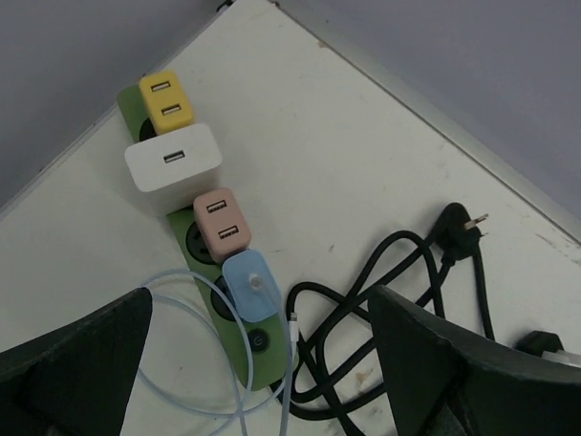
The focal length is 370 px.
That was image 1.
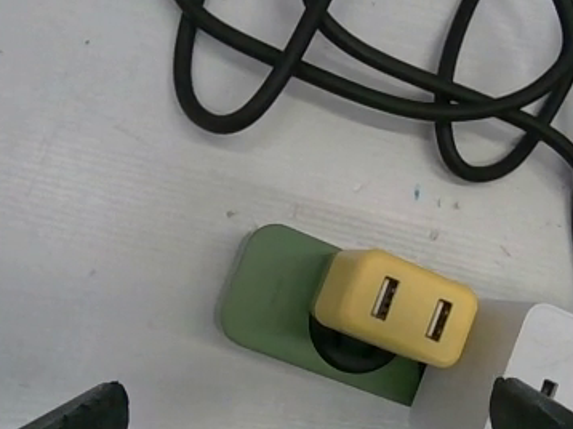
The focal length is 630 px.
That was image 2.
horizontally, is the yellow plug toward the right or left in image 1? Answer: left
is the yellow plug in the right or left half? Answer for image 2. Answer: right
